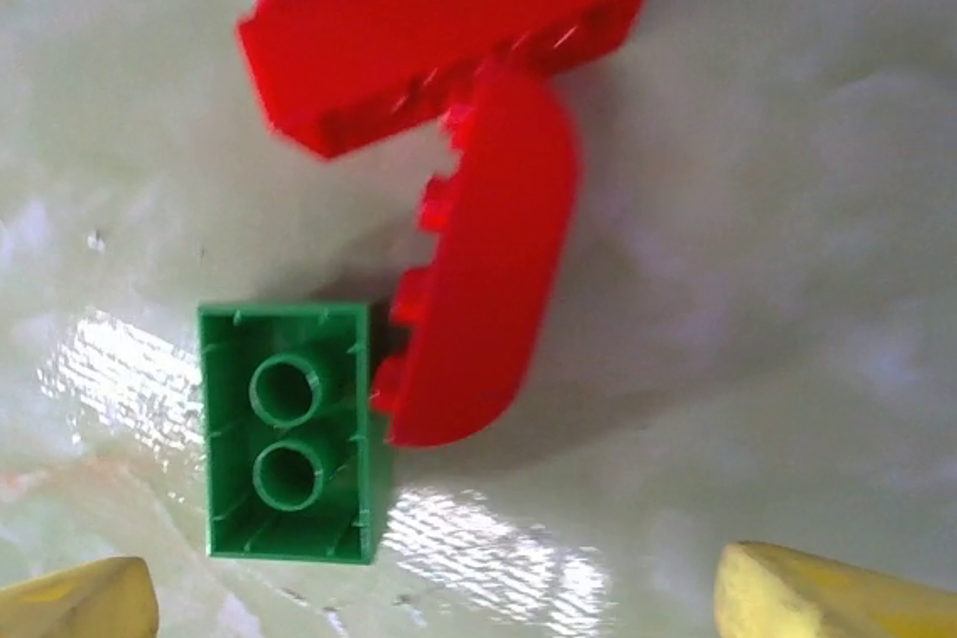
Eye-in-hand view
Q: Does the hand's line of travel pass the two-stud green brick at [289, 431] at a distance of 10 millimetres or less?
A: nope
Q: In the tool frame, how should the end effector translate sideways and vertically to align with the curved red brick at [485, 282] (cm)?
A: You'd move 0.8 centimetres to the right and 3.4 centimetres up.
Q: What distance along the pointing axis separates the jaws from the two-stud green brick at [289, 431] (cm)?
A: Estimated 4.1 centimetres.
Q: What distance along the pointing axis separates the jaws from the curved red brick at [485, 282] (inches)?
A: Something like 1.2 inches.
